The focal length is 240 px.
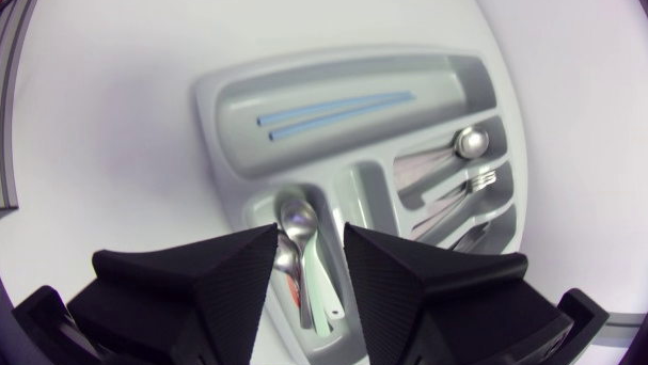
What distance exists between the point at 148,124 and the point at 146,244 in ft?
0.316

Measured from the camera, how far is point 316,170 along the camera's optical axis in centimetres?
16.7

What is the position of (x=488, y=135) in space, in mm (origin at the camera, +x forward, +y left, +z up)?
(285, -236, 63)

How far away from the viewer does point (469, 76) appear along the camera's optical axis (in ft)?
0.922

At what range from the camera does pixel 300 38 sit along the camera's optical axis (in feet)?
0.672

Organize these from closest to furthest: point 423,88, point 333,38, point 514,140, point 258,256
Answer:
point 258,256
point 333,38
point 423,88
point 514,140

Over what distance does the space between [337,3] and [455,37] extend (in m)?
0.237

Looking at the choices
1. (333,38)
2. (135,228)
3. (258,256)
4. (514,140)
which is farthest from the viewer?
(514,140)

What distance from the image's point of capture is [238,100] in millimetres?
179

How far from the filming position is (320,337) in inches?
8.18

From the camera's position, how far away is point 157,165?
0.156m

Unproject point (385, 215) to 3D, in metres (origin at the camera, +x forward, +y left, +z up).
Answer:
(0.195, -0.051, -0.027)

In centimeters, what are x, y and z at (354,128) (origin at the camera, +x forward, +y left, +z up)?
(22.6, -3.0, 5.1)

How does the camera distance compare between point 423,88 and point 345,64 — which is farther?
point 423,88

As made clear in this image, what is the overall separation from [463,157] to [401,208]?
6.62 inches

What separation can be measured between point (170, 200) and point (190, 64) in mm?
114

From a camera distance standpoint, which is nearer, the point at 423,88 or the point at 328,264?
the point at 328,264

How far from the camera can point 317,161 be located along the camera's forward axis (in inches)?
6.62

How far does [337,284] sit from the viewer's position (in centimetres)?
19.9

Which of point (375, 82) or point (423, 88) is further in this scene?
point (423, 88)

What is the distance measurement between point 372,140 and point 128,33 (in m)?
0.263

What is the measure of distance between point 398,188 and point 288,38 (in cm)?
18.6

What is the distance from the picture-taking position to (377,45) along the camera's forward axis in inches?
9.59
